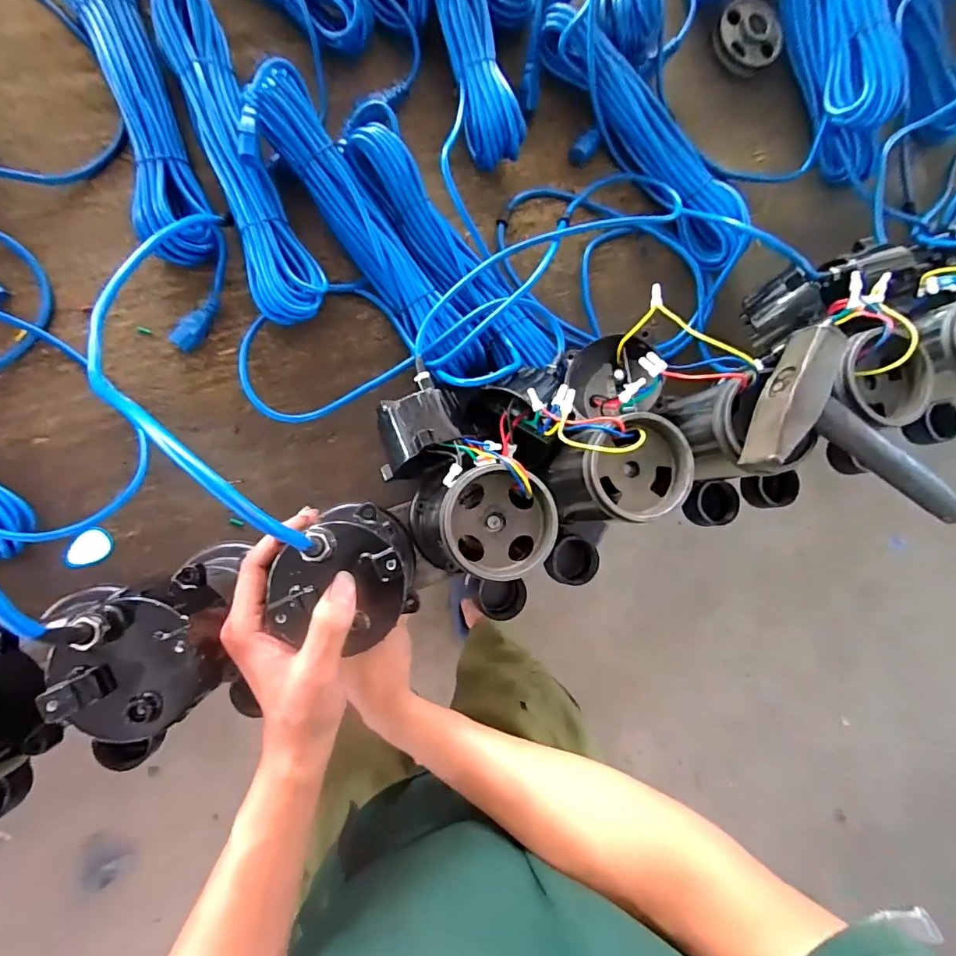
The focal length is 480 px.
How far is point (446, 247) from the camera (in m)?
0.487
